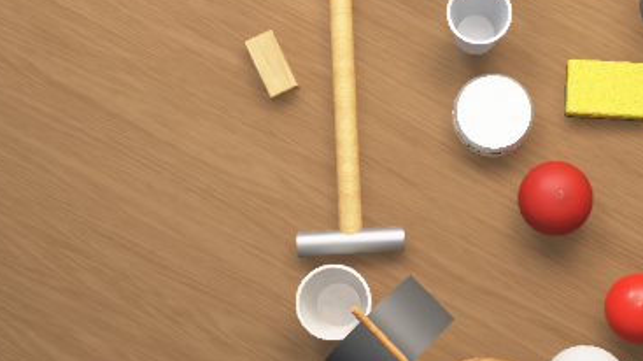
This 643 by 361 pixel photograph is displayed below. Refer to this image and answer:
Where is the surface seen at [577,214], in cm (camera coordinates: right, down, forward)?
(25.7, 3.5, 109.2)

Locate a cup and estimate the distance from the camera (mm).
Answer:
[332,300], 1160 mm

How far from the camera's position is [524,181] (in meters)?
1.115

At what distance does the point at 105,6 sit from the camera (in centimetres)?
123.3

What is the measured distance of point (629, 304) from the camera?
1.073 metres

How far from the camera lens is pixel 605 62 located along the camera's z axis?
1152 millimetres

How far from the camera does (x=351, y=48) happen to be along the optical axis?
3.875ft

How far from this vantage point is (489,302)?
1149 millimetres

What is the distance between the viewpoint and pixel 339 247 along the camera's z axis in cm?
114.7

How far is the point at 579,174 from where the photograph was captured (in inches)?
43.36

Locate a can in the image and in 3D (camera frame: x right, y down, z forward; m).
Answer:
[493,114], at (0.179, -0.069, 1.143)
